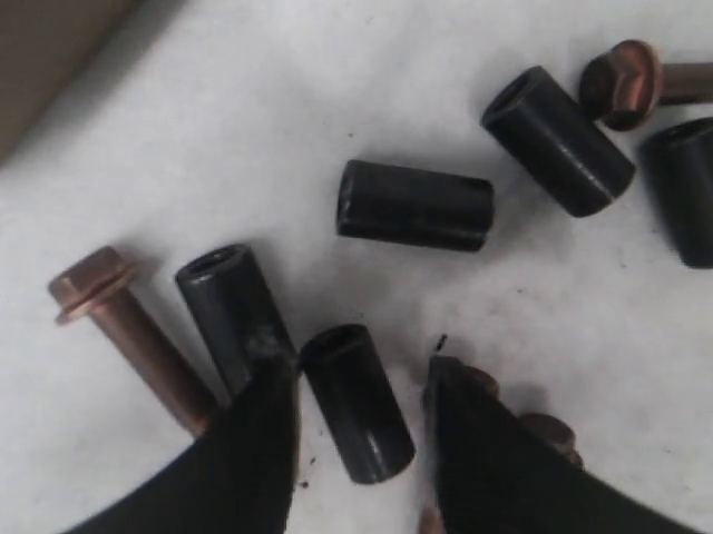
Tell me the distance between the camera and the black sleeve at (359, 428). Use mm. Leave out the unit.
123

How far does point (640, 490) lie from the point of view of this shot? Use mm. Leave out the unit.
159

whether point (622, 251) is farther from the viewer than point (167, 197)
yep

How far off is point (235, 329) from whoever took this picture? Use mm. Leave out the unit.
117

please estimate depth for point (240, 29)
Use mm. Leave out the unit.
125

Camera distance of point (231, 314)? Use mm. Leave out the unit.
117

